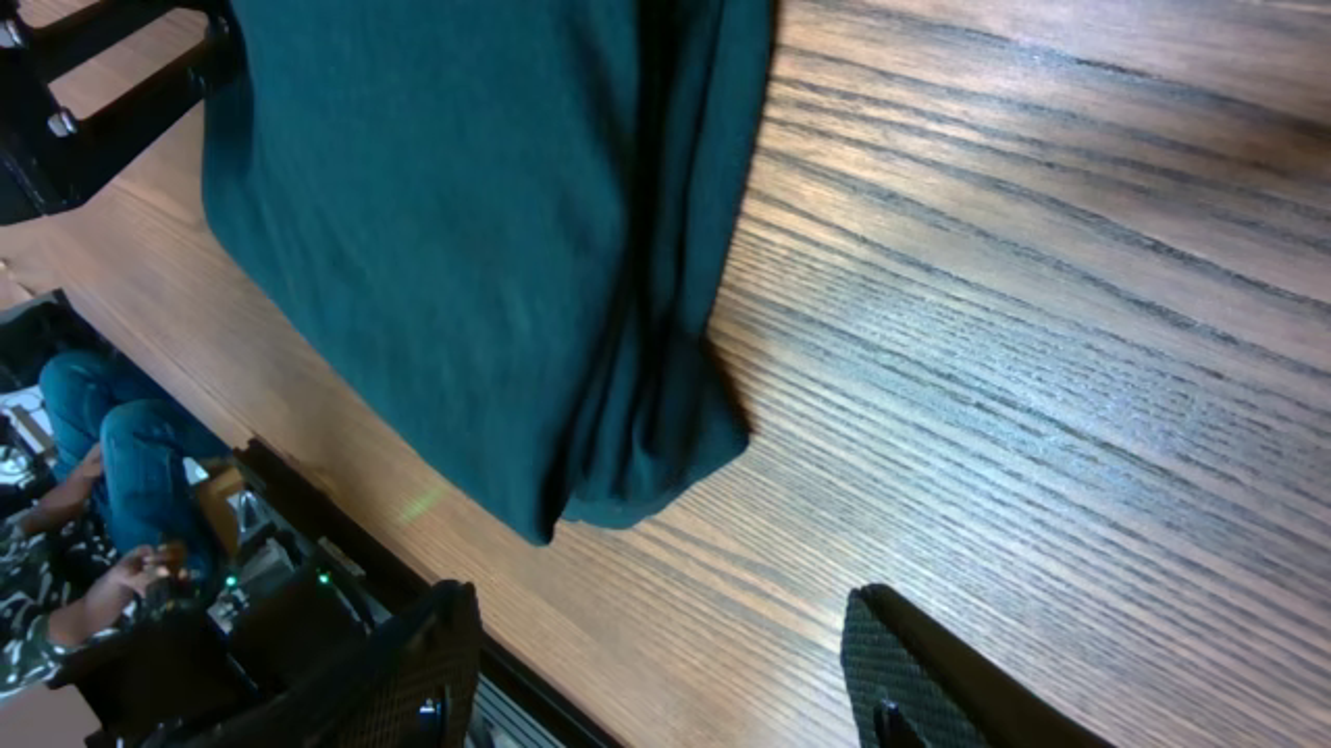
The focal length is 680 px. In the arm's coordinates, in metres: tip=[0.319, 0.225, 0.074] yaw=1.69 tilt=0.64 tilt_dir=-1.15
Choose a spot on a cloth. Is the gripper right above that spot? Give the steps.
Cloth: at (479, 152)
Where the gripper would land: (878, 353)
Offset right in the picture ≈ -0.084 m
Offset up in the picture ≈ 0.038 m
Picture right, in the arm's axes = (cos(yaw), sin(yaw)) = (cos(1.69), sin(1.69)) = (-0.119, 0.993)
Picture up, in the arm's axes = (-sin(yaw), cos(yaw)) = (-0.993, -0.119)
Move = offset right × picture right + offset up × picture up = -0.084 × (-0.119, 0.993) + 0.038 × (-0.993, -0.119) = (-0.028, -0.088) m
New position = tip + move = (0.319, 0.225) + (-0.028, -0.088) = (0.291, 0.137) m
Distance to move = √((-0.028)² + (-0.088)²) = 0.092 m
Lined up (within 0.02 m)? 0.092 ≥ 0.02, so no
